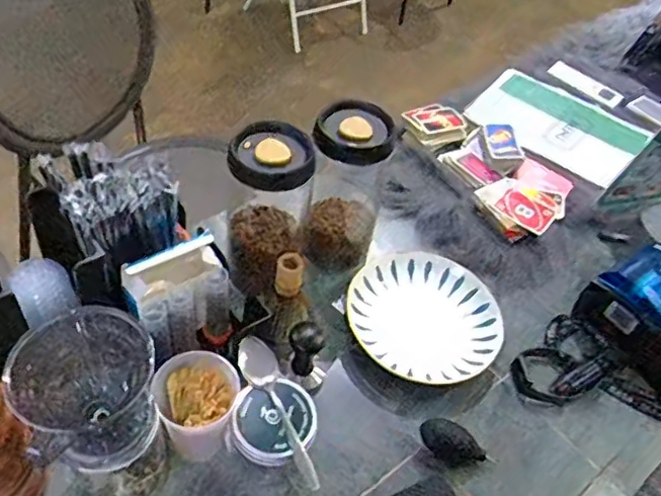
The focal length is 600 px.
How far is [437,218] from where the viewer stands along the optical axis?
941 millimetres

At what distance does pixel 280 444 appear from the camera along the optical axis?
0.609 metres

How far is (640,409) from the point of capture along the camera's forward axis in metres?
0.800

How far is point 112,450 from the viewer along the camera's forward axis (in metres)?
0.534

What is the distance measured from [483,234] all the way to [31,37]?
0.996 m

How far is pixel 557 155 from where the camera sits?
3.895 ft

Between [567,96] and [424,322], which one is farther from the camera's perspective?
[567,96]

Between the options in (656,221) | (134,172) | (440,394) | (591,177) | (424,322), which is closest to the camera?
(134,172)

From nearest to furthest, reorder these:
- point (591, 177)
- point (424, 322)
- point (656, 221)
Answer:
1. point (424, 322)
2. point (656, 221)
3. point (591, 177)

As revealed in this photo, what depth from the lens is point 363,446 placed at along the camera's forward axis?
70.7 centimetres

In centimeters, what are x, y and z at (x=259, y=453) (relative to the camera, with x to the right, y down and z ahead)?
(-7.2, 20.9, 60.5)

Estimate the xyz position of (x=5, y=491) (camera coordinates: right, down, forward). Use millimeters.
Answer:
(-288, 216, 521)

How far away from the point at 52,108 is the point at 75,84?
82 millimetres

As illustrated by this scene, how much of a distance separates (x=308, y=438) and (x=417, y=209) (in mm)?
461

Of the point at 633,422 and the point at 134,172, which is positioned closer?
the point at 134,172

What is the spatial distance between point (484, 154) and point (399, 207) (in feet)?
0.668

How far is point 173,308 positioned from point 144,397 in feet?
0.398

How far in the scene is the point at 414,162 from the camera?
1021mm

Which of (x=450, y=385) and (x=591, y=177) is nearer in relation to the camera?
(x=450, y=385)

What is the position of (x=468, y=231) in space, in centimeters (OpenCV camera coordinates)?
(21.0, -2.6, 92.6)

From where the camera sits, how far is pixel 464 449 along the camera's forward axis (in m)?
0.696

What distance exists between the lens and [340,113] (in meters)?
0.758

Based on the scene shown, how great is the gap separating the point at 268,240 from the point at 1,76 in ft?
2.836
